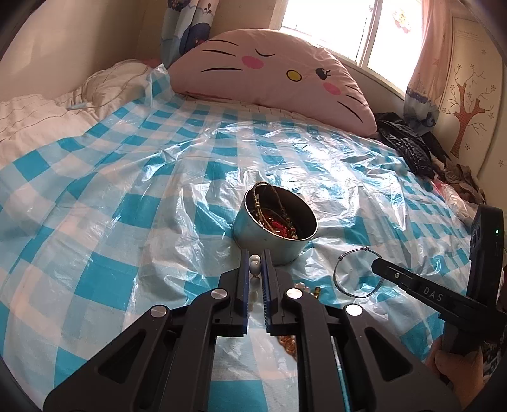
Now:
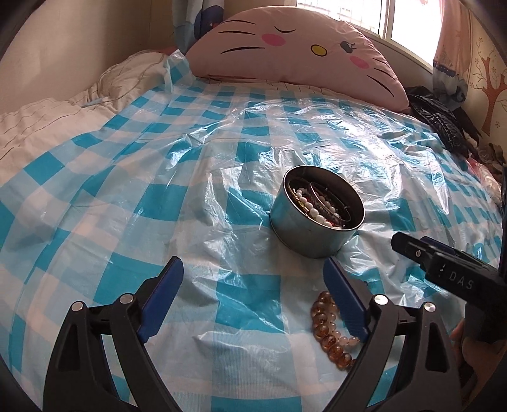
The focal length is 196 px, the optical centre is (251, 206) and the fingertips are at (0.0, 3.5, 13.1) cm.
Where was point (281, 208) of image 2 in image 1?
[241, 221]
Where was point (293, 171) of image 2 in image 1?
[255, 189]
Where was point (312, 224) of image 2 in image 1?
[268, 235]
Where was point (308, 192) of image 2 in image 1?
[267, 208]
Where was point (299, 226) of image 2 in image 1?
[256, 236]
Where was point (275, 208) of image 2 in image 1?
[236, 221]
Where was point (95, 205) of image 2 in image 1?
[77, 207]
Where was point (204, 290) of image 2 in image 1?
[174, 287]
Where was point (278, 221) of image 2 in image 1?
[239, 232]
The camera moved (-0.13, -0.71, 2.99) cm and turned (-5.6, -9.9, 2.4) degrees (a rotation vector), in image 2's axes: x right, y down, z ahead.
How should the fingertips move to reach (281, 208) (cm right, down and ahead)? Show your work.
In image 1: (241, 221)
Lens distortion: small
With the camera's turn undone = (241, 221) rotated by (5.6, 9.9, -2.4) degrees = (275, 201)
Disparity in y = 201 - 208 = -7 px, too small to triangulate
Depth ~ 18.9 cm
Right of the camera = (x - centre x) * depth / focal length = (281 - 251) * 18.9 / 196 = 2.9 cm
Down from the camera = (y - centre y) * depth / focal length = (208 - 206) * 18.9 / 196 = 0.2 cm
From the fingertips = (right, down, depth) - fingertips = (2.9, 0.2, 18.9) - (0.0, 3.5, 13.1) = (2.9, -3.3, 5.8) cm
If I closed now, would that point be between the fingertips? no
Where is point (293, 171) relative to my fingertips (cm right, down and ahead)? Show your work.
In image 1: (255, 189)
Lens distortion: small
With the camera's turn undone = (255, 189) rotated by (5.6, 9.9, -2.4) degrees = (288, 168)
Disparity in x = 288 - 293 = -5 px, too small to triangulate
Depth ~ 21.6 cm
Right of the camera = (x - centre x) * depth / focal length = (293 - 251) * 21.6 / 196 = 4.6 cm
Down from the camera = (y - centre y) * depth / focal length = (171 - 206) * 21.6 / 196 = -3.9 cm
From the fingertips = (right, down, depth) - fingertips = (4.6, -3.9, 21.6) - (0.0, 3.5, 13.1) = (4.6, -7.4, 8.5) cm
If I closed now, would that point be between the fingertips? no
